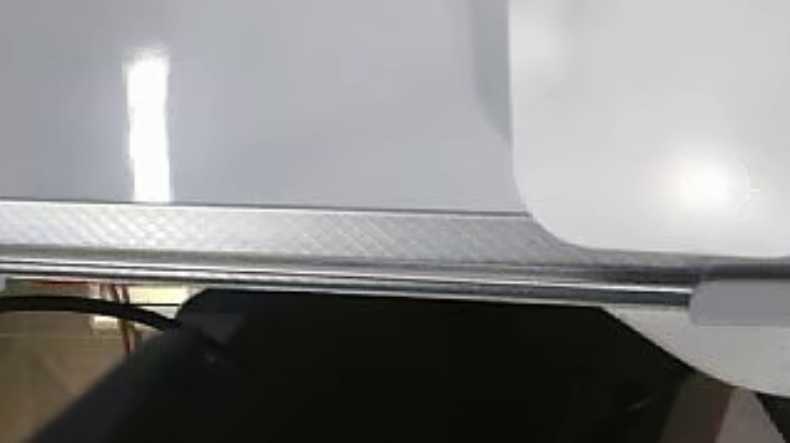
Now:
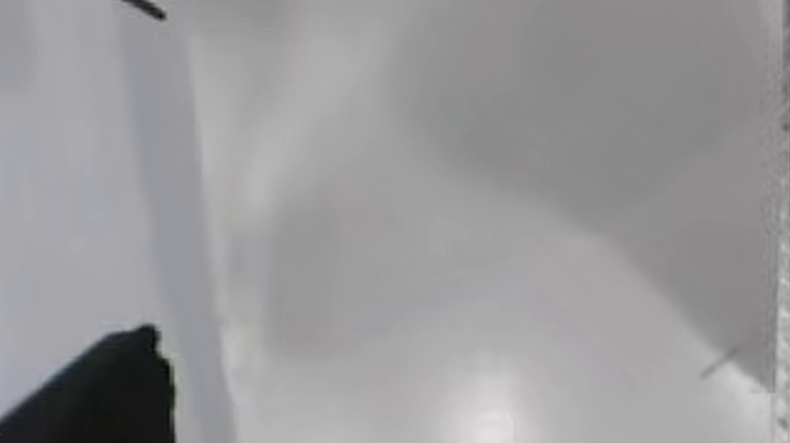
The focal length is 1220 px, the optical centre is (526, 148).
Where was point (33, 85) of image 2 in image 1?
out of view
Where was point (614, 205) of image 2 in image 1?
out of view
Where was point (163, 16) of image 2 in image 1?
out of view
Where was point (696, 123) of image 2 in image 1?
out of view
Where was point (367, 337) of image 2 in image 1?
out of view
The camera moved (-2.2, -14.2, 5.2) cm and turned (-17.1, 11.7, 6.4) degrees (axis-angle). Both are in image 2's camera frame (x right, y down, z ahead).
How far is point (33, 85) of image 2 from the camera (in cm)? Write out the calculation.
In image 1: out of view, so can't triangulate
Estimated depth ≈ 16.7 cm
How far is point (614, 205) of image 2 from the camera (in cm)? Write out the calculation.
In image 1: out of view, so can't triangulate
Estimated depth ≈ 13.4 cm
